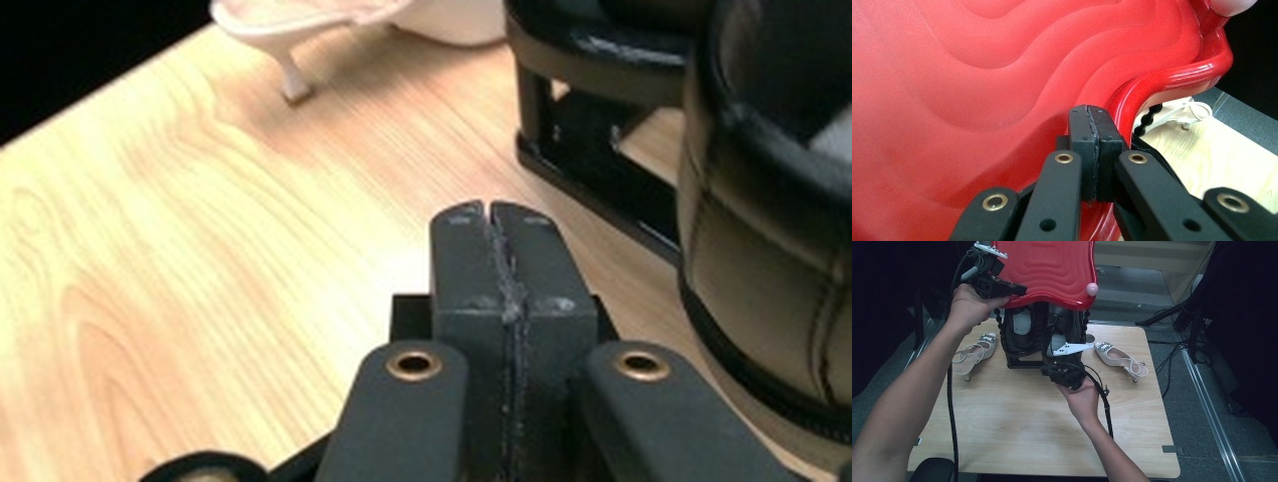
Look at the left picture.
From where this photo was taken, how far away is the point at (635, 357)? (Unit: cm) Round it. 7 cm
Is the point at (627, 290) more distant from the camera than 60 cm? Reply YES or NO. NO
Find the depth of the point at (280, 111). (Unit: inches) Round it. 16 in
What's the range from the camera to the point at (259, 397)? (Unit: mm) 289 mm
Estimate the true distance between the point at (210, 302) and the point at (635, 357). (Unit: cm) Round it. 28 cm
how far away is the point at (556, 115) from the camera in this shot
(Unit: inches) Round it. 13 in
